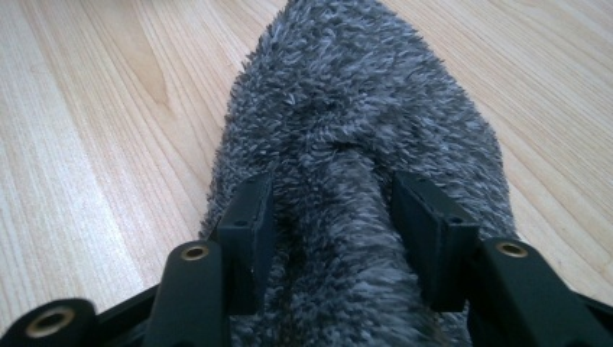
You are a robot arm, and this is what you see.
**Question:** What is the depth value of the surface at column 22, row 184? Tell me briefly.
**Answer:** Approximately 12.6 centimetres.

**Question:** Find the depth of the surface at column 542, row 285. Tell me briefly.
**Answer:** Depth: 5.5 centimetres.

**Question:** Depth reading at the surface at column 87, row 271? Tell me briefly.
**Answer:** 11.3 centimetres from the camera.

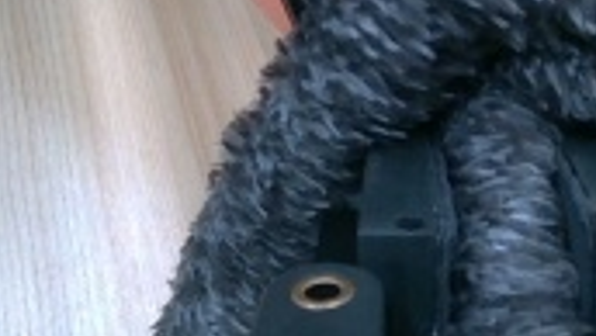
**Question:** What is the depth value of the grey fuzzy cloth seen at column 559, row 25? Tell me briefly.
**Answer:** Approximately 8.5 centimetres.

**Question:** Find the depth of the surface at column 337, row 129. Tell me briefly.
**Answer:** Depth: 9.4 centimetres.

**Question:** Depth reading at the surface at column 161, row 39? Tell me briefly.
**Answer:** 24.2 centimetres from the camera.

